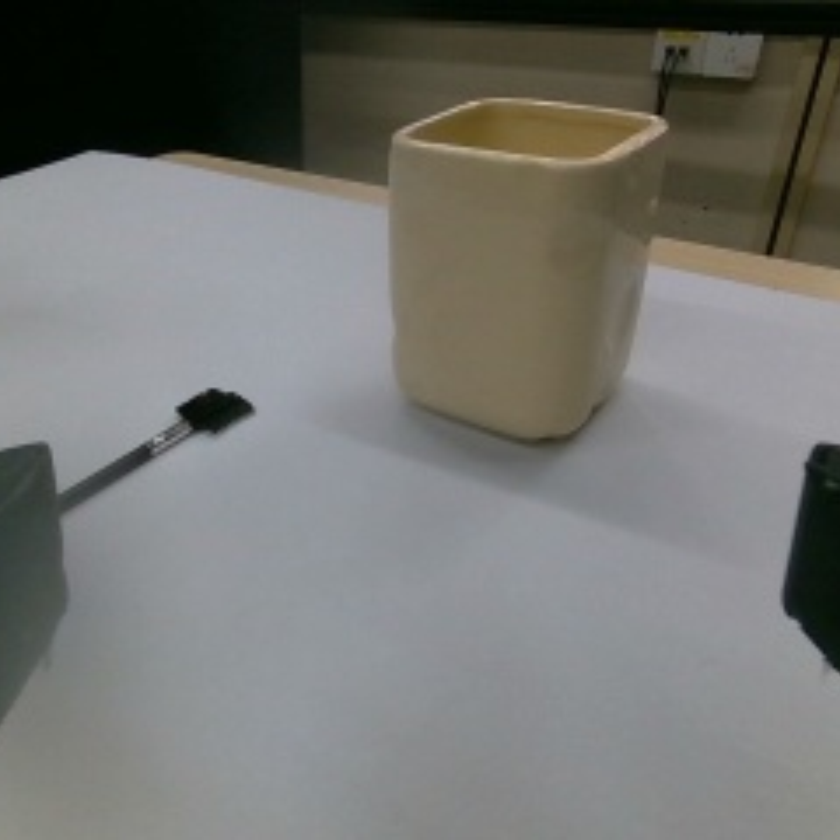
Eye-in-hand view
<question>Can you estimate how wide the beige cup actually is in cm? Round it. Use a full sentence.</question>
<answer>To fit around the beige cup, the fingers should spread 10 cm.</answer>
